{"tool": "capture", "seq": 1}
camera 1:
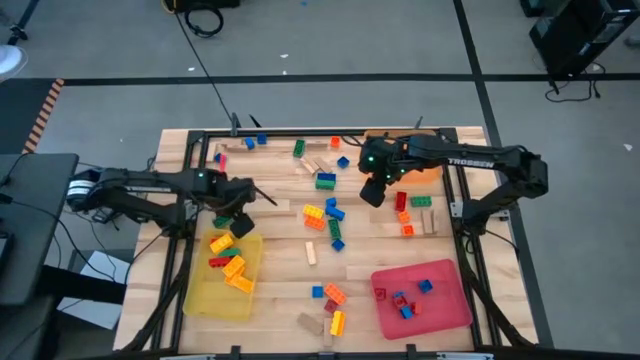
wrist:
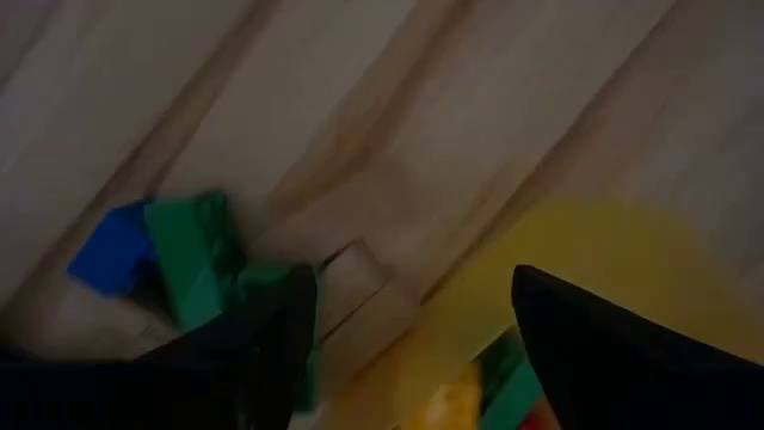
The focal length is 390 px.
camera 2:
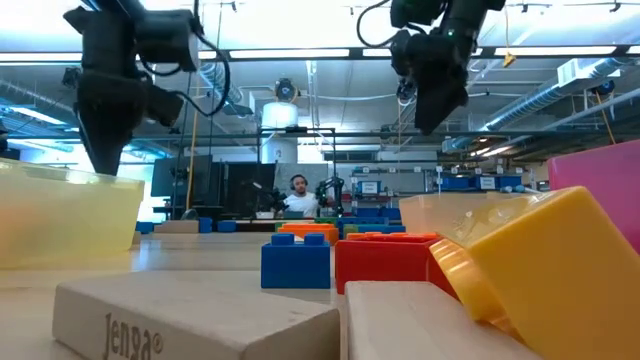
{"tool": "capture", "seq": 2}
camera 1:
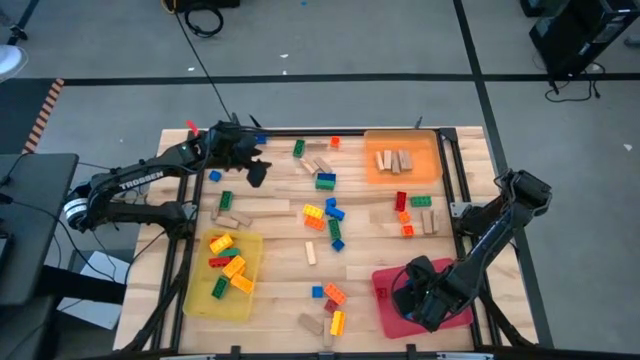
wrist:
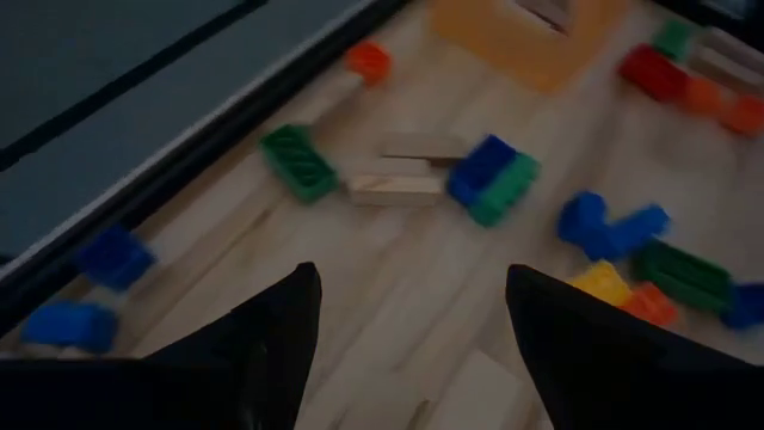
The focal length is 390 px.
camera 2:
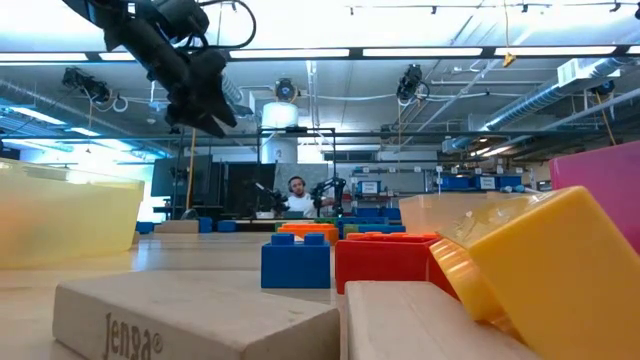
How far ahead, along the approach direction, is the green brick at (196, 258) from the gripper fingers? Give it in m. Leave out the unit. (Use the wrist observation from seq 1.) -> 0.04
